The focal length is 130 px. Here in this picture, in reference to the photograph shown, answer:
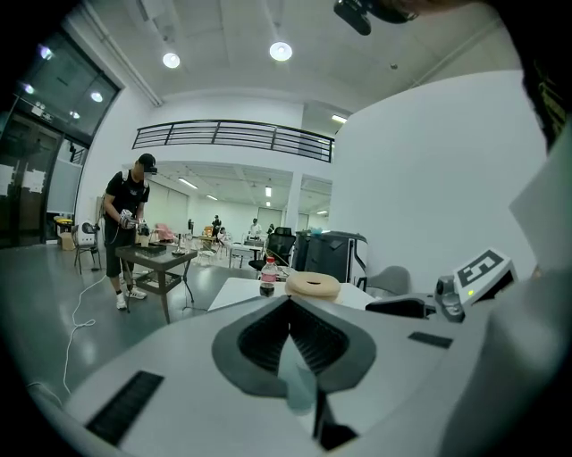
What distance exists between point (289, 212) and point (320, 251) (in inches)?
64.65

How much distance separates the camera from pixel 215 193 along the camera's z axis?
544.5cm

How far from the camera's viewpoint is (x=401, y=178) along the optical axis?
1.18 m

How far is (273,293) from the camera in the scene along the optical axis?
0.52 metres

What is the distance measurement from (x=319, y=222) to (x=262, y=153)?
394.1 cm

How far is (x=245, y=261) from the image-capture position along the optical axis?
344.1 cm

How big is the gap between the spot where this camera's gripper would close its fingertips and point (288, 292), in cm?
43.5

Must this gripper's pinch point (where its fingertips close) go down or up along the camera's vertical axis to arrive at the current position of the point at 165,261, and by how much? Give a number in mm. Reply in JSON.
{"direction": "down", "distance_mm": 185}

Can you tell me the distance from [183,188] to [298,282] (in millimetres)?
6771

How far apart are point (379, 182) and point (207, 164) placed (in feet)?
11.57

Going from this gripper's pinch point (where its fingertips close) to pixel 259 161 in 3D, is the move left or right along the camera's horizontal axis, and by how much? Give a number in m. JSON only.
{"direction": "left", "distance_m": 0.622}

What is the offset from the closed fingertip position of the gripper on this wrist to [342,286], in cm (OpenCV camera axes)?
(31.0, 26.0, 59.7)

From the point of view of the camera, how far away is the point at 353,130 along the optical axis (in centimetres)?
216.8

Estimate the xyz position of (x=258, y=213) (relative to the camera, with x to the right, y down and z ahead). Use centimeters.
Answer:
(-116.0, -71.9, 548.4)

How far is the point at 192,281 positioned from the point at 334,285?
2295 mm

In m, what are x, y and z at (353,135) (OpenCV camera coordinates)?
(1.307, -1.890, 2.169)

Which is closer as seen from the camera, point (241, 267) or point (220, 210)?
point (241, 267)

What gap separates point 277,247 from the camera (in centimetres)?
234.2

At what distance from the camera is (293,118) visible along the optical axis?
10.240 ft

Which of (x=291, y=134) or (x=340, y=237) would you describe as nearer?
(x=340, y=237)

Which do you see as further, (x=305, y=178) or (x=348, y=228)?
(x=305, y=178)

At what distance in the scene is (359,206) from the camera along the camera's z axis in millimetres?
1922

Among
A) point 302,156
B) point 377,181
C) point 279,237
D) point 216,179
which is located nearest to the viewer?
point 377,181

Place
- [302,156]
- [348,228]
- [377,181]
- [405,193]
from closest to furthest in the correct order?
[405,193], [377,181], [348,228], [302,156]

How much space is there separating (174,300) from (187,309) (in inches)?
10.60

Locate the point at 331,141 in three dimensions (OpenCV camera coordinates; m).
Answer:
(1.175, -2.390, 3.112)

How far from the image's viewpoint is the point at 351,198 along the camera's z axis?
2156 millimetres
